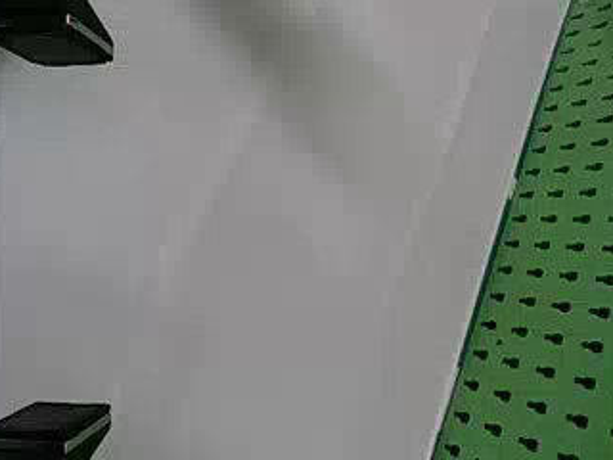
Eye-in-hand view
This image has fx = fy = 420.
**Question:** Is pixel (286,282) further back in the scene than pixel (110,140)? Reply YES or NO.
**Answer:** YES.

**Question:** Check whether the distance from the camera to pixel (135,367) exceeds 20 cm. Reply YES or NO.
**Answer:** YES.

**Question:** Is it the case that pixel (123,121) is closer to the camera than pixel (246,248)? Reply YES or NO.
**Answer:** YES.

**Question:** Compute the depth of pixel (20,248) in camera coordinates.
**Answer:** 31.5 cm.

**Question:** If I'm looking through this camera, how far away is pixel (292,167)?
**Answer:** 45.4 cm.

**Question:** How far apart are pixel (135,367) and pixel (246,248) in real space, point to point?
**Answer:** 14.6 cm.

